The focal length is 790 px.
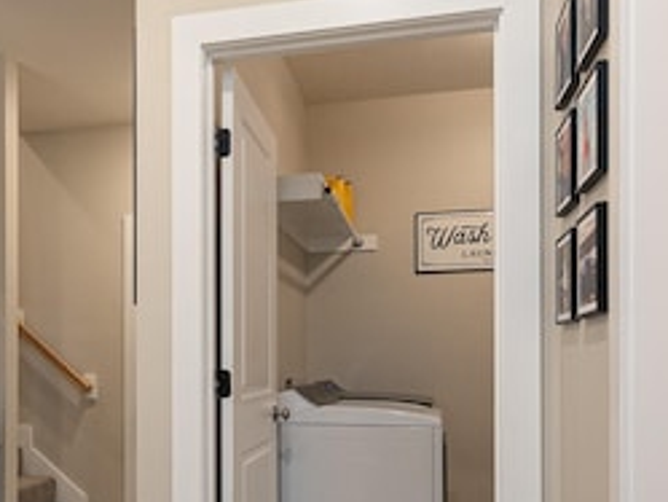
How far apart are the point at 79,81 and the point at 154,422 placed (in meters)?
2.85

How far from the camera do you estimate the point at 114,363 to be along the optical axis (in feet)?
16.8

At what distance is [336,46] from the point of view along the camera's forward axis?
8.01 feet

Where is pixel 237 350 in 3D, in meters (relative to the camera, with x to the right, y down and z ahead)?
(-0.31, 0.31, 2.46)

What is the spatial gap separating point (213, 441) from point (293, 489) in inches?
43.3

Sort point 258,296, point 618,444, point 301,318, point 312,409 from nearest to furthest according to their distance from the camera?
point 618,444
point 258,296
point 312,409
point 301,318

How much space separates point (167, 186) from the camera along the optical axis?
2.33 m

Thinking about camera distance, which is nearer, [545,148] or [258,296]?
[545,148]

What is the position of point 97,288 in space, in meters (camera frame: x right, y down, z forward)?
(-1.61, 0.25, 5.22)

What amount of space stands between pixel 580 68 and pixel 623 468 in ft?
2.90

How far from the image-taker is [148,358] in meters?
2.29

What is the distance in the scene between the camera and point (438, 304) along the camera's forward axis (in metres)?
4.86

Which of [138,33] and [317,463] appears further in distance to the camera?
[317,463]

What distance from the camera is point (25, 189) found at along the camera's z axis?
17.5ft

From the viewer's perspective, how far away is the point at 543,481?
2133 mm

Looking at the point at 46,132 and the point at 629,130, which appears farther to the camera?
the point at 46,132

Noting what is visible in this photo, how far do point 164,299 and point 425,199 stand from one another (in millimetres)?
2865

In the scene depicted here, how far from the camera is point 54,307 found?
522cm

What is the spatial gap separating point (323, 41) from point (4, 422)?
259 cm

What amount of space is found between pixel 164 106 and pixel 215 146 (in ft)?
0.63

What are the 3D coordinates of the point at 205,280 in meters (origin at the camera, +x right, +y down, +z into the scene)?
(-0.38, 0.09, 2.29)

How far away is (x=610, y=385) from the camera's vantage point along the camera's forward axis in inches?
61.3

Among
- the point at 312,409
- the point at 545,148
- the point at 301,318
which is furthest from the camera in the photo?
the point at 301,318
